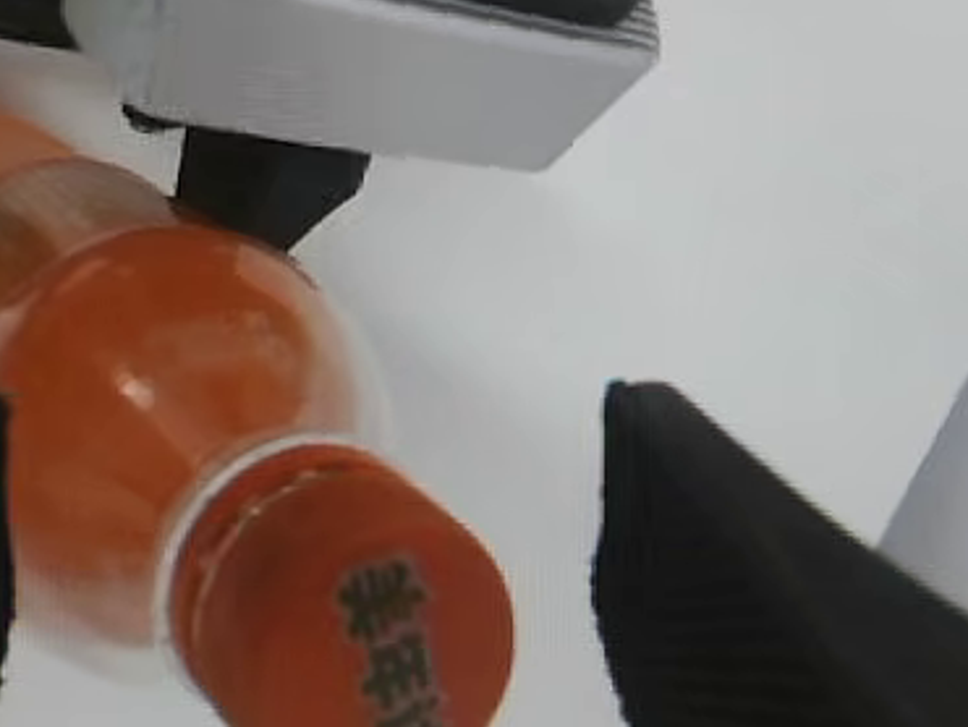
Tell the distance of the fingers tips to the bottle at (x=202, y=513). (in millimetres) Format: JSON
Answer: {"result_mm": 12}
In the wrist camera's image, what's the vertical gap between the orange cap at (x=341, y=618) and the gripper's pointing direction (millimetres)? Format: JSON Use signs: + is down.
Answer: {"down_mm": 4}
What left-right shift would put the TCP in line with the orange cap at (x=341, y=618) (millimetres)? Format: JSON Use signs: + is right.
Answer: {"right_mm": 2}
